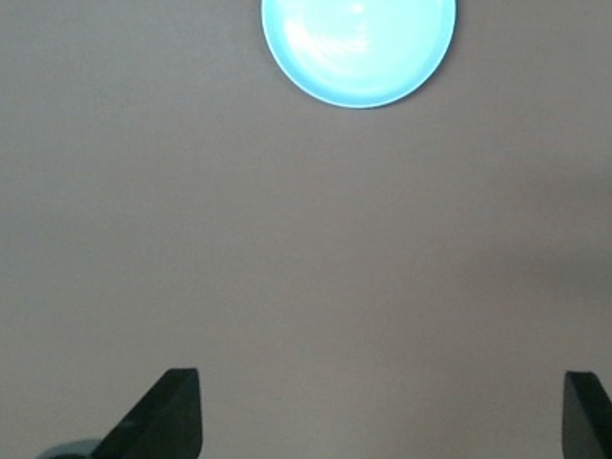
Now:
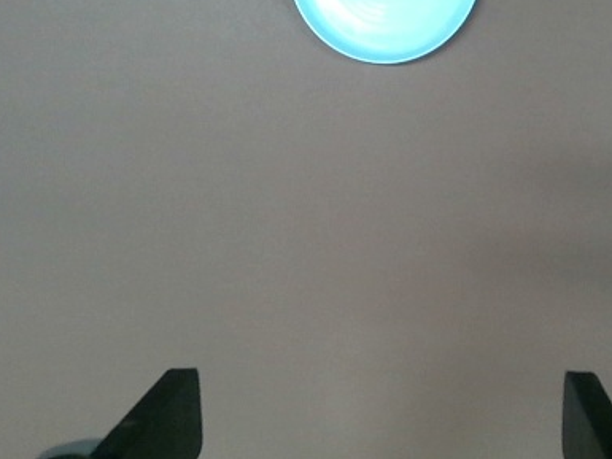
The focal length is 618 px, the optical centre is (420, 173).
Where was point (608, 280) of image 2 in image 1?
[592, 318]
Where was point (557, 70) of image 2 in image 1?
[533, 110]
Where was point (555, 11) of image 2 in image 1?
[530, 52]
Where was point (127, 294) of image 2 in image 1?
[105, 346]
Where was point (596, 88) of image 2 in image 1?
[573, 126]
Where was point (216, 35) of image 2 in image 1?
[192, 83]
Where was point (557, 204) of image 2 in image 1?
[538, 243]
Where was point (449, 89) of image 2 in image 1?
[426, 131]
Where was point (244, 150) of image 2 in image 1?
[221, 196]
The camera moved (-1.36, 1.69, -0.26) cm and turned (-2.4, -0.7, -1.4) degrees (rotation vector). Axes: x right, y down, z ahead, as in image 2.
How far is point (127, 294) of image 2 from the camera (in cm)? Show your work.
Same point in image 1: (105, 346)
Lens distortion: small
With the camera's turn undone = (105, 346) rotated by (2.4, 0.7, 1.4) degrees = (114, 310)
Disparity in y = 310 - 294 = 16 px
Pixels from centre = 310 - 173 = 137 px
Depth = (focal length × move down - pixels from centre × move ahead) / disparity = (618 × 1.69 - 137 × (-0.26)) / 16 = (1044.42 - (-35.62)) / 16 = 1080.04 / 16 = 67.5 cm
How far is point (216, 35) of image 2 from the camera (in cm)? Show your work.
Same point in image 1: (192, 83)
Lens distortion: small
With the camera's turn undone = (192, 83) rotated by (2.4, 0.7, 1.4) degrees = (202, 51)
Disparity in y = 51 - 35 = 16 px
Pixels from centre = 51 - 173 = -122 px
Depth = (focal length × move down - pixels from centre × move ahead) / disparity = (618 × 1.69 - (-122) × (-0.26)) / 16 = (1044.42 - 31.72) / 16 = 1012.7 / 16 = 63.3 cm
